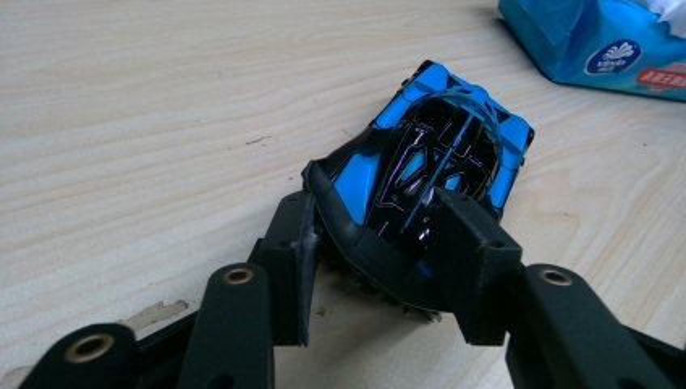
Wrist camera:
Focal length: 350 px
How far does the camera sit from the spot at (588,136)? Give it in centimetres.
It's about 23.1 cm away.
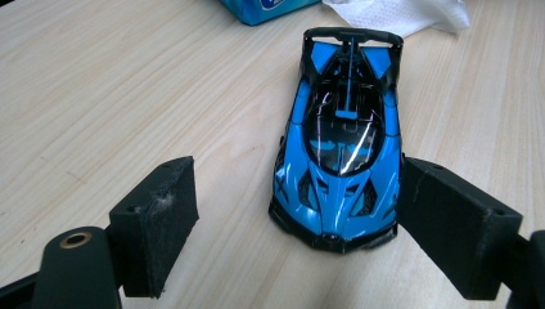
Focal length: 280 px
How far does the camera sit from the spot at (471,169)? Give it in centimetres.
It's about 16.6 cm away.
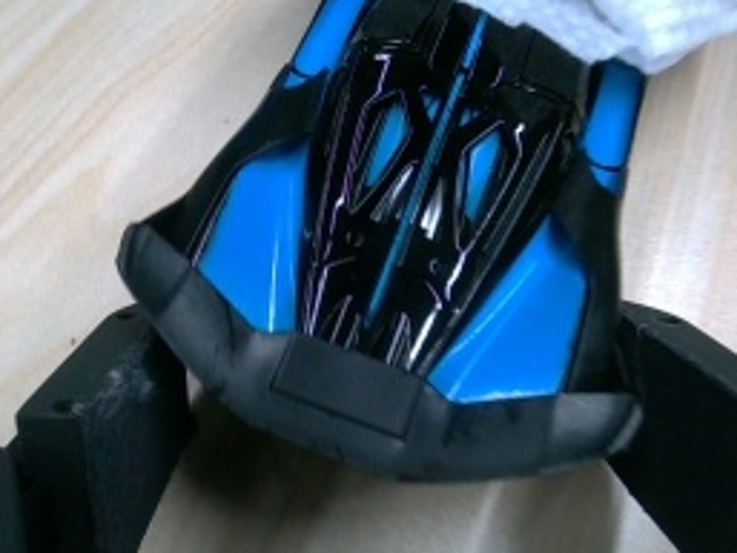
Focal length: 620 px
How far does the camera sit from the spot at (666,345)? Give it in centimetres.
It's about 7.8 cm away.
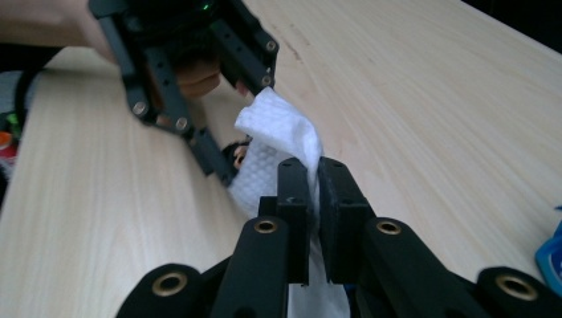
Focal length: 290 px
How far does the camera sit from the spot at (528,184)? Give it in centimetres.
It's about 22.5 cm away.
